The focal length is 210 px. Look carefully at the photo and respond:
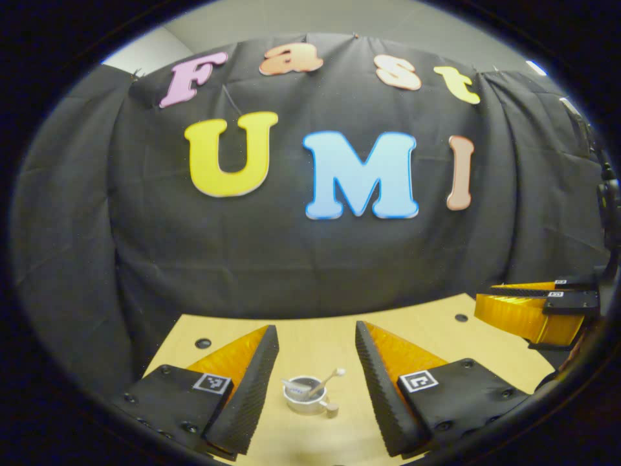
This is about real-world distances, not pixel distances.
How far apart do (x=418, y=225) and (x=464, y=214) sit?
0.598 ft

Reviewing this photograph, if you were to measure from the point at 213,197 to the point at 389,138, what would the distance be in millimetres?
535

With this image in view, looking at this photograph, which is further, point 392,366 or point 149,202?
point 149,202

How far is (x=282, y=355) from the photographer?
453mm

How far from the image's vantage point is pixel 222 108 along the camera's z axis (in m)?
0.460

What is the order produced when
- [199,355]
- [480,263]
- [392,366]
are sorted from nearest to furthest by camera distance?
[392,366], [199,355], [480,263]

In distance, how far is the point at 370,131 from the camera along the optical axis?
498mm

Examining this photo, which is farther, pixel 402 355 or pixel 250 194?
pixel 250 194

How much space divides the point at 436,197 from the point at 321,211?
1.241ft

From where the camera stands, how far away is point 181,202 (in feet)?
1.738

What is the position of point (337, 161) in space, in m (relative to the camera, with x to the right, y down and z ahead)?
(0.072, -0.214, 0.513)

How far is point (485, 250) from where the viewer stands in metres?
0.560

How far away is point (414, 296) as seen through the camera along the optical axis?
70.0 cm

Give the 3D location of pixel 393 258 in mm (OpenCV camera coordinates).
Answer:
(273, 95, 637)

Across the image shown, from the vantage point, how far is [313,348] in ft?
1.582

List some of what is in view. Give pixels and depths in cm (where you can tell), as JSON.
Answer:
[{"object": "toothbrush", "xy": [335, 373]}, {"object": "wooden desktop", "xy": [317, 339], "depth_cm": 51.8}, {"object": "toothpaste tube", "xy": [296, 389]}]

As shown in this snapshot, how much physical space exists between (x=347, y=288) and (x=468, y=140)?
726 millimetres

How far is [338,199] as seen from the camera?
0.554m
